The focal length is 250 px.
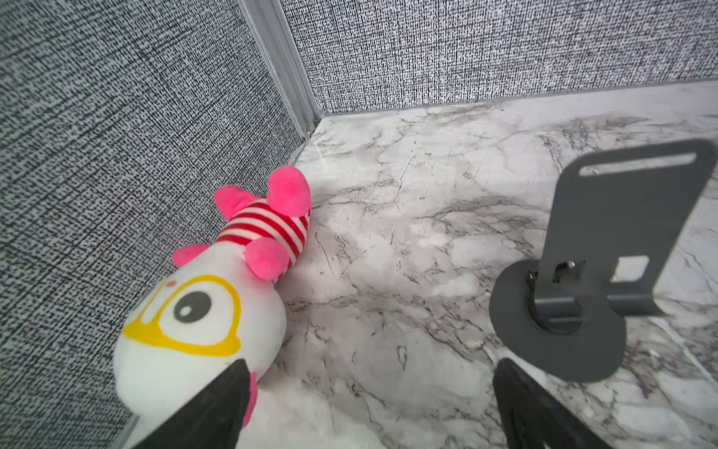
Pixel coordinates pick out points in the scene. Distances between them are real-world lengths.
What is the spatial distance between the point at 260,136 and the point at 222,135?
0.074 metres

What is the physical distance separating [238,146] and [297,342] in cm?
29.5

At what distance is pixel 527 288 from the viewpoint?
0.199m

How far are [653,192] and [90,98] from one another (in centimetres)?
40.0

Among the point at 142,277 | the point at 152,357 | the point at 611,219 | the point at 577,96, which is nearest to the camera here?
the point at 611,219

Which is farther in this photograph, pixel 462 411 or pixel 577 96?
pixel 577 96

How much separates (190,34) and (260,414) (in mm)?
393

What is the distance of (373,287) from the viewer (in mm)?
233

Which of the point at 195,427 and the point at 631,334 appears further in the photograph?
the point at 631,334

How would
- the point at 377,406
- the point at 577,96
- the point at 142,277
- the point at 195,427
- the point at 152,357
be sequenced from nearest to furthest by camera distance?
the point at 195,427 → the point at 152,357 → the point at 377,406 → the point at 142,277 → the point at 577,96

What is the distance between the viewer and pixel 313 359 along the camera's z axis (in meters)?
0.206

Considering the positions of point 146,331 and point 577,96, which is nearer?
point 146,331

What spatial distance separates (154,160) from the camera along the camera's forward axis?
27.5cm

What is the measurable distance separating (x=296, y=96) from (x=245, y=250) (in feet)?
1.193

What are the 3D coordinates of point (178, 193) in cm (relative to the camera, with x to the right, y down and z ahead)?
(-23.0, -4.2, 30.1)

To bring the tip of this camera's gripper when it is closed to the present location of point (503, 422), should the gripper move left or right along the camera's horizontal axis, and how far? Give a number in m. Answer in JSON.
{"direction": "right", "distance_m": 0.046}

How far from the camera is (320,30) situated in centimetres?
40.1

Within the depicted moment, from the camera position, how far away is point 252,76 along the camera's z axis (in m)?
0.394

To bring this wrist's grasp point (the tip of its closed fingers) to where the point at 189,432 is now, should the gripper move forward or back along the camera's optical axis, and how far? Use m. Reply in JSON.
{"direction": "back", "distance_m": 0.028}

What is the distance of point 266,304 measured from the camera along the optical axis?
0.607 ft

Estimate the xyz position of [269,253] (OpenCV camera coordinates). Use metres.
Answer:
(-0.077, 0.017, 0.191)

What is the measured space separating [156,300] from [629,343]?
31.9cm

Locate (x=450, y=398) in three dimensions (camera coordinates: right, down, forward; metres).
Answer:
(0.055, 0.107, 0.171)

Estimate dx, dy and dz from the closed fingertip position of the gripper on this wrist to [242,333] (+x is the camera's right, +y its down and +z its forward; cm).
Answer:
(-8.4, 1.3, 7.1)

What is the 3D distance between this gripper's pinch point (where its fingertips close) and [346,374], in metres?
0.115

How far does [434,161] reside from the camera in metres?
0.315

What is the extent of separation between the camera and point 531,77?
0.371 metres
